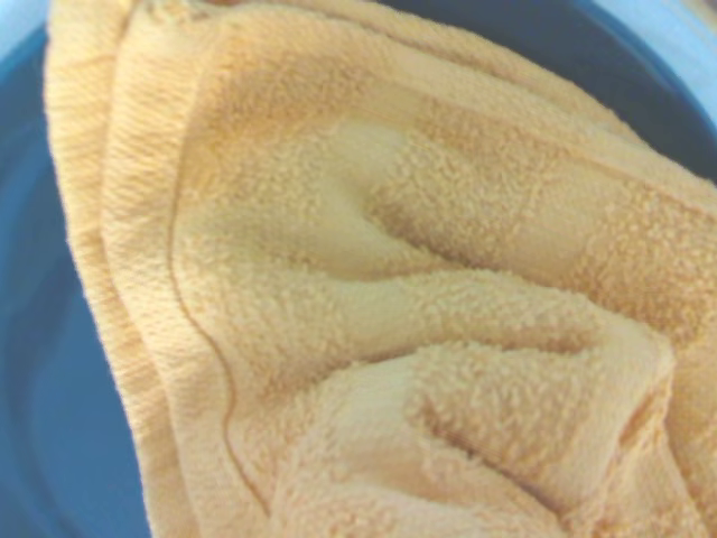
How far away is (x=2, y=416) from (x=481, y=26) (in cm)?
15.6

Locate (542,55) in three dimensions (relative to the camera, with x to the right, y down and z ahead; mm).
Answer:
(43, -53, 166)

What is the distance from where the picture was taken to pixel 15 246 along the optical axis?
16.9 centimetres

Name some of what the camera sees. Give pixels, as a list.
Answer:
- towel [382,293]

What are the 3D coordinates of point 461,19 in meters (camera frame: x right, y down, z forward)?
(0.022, -0.061, 0.163)

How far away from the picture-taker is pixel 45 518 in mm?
182

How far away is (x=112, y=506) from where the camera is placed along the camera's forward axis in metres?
0.183

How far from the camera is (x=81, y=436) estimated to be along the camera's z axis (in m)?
0.180

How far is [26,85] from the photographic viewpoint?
159 millimetres

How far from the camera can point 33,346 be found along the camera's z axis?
0.174m

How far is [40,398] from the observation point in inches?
6.97

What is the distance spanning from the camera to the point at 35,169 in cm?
16.5
